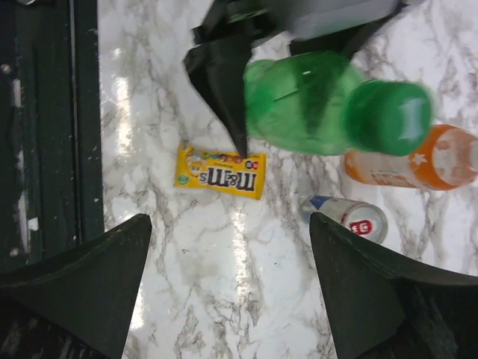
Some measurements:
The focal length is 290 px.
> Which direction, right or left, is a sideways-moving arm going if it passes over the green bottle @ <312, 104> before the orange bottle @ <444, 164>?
right
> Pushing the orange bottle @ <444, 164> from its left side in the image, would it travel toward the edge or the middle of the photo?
the edge
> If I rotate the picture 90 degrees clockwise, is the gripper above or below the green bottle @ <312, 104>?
above
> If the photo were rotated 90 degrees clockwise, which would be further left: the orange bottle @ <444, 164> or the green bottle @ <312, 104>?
the orange bottle
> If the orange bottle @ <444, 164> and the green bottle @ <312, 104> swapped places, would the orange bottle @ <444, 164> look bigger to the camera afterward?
yes
